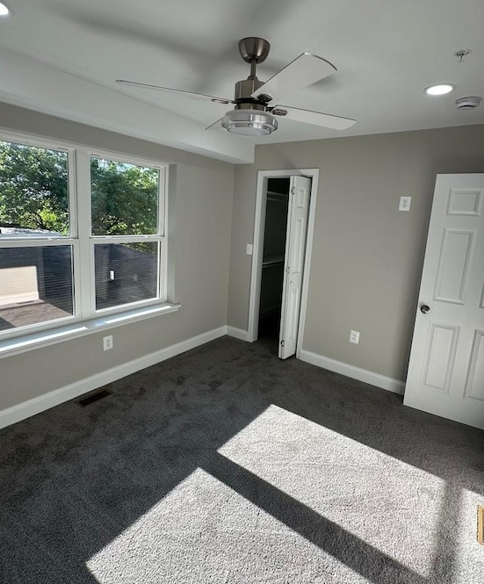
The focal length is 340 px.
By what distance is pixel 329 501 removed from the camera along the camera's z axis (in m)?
1.96

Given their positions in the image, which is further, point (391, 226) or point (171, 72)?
point (391, 226)

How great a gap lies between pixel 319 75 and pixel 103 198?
7.02ft

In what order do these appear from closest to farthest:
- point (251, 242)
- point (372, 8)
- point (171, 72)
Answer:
1. point (372, 8)
2. point (171, 72)
3. point (251, 242)

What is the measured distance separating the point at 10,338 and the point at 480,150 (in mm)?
3754

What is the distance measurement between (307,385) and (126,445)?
1675mm

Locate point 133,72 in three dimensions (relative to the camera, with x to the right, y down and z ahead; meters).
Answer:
(-0.64, -1.29, 2.01)

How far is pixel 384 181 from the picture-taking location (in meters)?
3.03

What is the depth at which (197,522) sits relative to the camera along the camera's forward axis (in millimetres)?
1789

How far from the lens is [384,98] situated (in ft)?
7.18

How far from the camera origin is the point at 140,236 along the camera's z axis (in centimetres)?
324

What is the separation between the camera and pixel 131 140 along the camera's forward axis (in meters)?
2.88

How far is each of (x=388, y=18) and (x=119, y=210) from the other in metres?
2.38

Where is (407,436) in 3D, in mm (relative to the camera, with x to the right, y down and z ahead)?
(1236, 1083, 2578)

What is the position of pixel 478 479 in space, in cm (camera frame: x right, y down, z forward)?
(149, 118, 217)

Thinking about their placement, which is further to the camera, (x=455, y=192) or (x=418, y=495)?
(x=455, y=192)

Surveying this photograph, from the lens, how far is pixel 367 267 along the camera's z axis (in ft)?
10.6

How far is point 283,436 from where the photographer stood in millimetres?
2520

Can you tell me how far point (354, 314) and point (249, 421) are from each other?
148 cm

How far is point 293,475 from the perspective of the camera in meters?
2.14

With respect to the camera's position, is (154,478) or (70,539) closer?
(70,539)

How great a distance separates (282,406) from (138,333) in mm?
1491

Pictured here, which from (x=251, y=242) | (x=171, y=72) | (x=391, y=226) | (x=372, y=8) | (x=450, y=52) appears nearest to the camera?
(x=372, y=8)
